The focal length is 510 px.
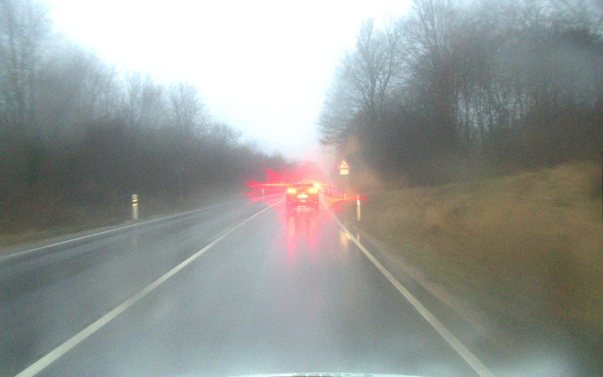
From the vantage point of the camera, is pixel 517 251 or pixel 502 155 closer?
pixel 517 251

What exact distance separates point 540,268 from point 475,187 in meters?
10.0

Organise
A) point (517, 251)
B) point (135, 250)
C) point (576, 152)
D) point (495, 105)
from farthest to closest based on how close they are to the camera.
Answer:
1. point (495, 105)
2. point (135, 250)
3. point (576, 152)
4. point (517, 251)

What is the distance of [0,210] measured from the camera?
68.4 feet

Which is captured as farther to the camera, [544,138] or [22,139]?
[22,139]

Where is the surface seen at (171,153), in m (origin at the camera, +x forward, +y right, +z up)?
(45.51, -12.10, 2.69)

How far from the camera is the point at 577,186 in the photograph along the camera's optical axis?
11745 mm

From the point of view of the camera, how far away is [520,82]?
1003 inches

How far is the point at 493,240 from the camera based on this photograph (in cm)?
1173

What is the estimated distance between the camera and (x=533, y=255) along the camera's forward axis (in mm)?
9006

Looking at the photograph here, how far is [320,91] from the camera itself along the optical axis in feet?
115

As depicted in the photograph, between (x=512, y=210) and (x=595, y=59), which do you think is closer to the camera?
(x=512, y=210)

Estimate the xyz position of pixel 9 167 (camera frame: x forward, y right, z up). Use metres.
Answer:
(23.99, -14.06, 0.82)

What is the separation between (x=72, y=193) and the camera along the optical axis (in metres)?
24.7

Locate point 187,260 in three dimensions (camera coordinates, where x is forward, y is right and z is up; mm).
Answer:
(9751, -2281, -1370)

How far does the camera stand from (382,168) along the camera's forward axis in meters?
35.1

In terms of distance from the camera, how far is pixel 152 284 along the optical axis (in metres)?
7.45

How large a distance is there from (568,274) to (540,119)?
1661 centimetres

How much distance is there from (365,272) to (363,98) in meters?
11.5

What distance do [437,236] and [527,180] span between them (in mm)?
3488

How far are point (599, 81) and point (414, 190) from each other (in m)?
9.24

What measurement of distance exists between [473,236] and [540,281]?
320 cm

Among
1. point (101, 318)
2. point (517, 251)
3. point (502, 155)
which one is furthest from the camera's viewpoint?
point (502, 155)
